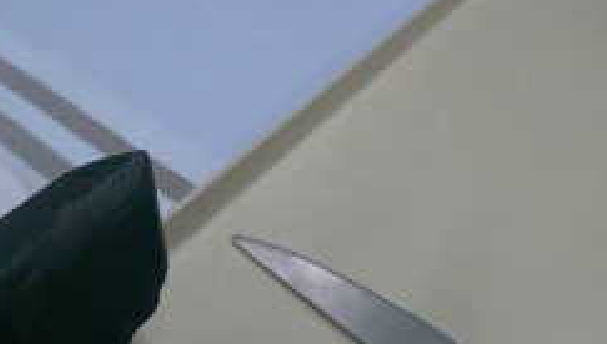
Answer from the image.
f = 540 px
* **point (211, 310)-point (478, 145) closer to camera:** point (211, 310)
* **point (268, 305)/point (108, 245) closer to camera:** point (108, 245)
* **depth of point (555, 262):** 20.9 centimeters
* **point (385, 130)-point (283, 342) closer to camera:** point (283, 342)
